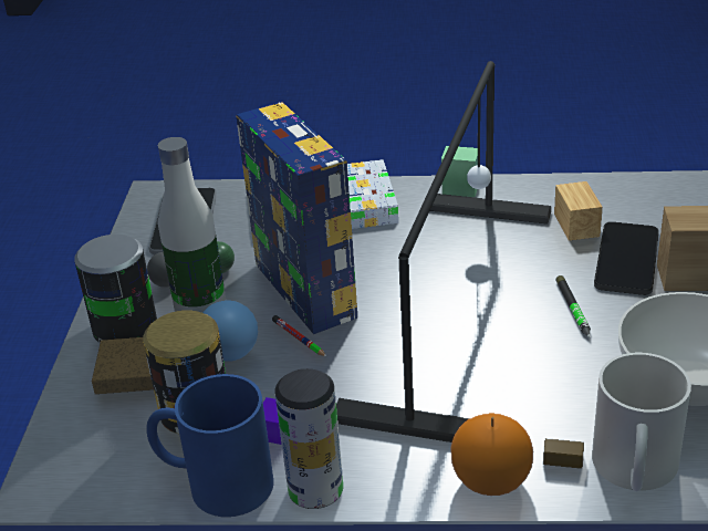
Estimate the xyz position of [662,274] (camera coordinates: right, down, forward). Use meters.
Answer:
(0.363, 0.011, 1.290)

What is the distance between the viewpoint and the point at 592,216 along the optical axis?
1.36 m

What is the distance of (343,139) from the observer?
2903 millimetres

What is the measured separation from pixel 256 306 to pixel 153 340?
23.4cm

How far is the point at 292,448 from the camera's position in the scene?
992mm

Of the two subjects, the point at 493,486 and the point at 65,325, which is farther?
the point at 65,325

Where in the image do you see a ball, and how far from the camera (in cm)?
(479,177), 131.8 cm

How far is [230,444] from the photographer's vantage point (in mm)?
984

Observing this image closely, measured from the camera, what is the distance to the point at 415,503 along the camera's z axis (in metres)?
1.03

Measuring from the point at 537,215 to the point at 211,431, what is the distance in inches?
23.62

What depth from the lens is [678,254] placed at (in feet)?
4.09

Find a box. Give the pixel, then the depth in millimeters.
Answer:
(299, 215), 1164 millimeters

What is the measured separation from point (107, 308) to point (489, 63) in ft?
1.73

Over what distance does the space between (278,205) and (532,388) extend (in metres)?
0.34

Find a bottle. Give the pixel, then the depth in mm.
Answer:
[187,233], 1185 mm

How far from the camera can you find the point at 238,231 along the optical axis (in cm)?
143.6

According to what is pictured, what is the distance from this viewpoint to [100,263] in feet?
3.93

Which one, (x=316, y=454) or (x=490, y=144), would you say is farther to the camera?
(x=490, y=144)

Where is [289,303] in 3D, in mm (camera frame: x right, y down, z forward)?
(-76, 45, 1296)

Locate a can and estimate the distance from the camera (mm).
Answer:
(181, 355), 1065 mm
